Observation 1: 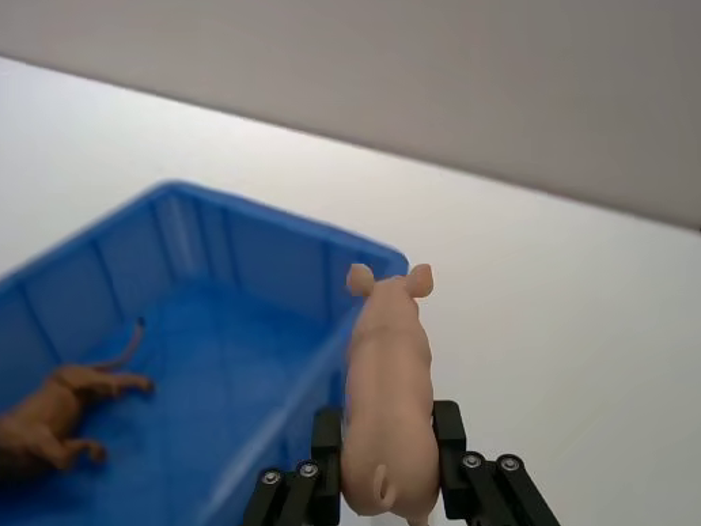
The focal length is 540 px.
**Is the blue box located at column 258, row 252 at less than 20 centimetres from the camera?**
no

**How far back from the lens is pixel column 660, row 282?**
38.8 centimetres

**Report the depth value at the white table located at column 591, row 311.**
36.4 centimetres

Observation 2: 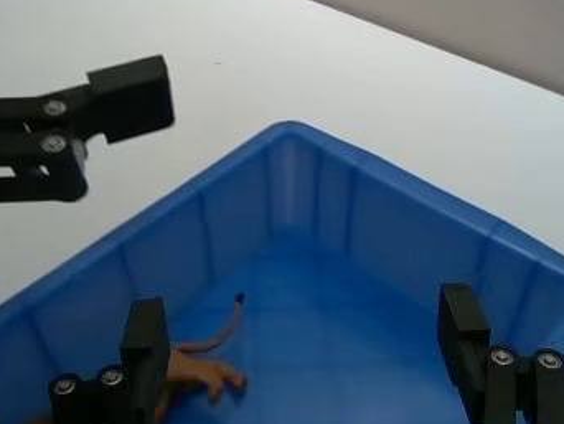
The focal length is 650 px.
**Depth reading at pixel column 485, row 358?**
15.8 centimetres

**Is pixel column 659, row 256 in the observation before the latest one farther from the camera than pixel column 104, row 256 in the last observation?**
yes

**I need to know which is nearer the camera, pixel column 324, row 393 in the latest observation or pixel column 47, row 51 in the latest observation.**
pixel column 324, row 393 in the latest observation

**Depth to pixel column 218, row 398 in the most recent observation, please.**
30.7 centimetres

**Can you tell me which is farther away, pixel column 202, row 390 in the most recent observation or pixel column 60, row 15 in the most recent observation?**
pixel column 60, row 15 in the most recent observation

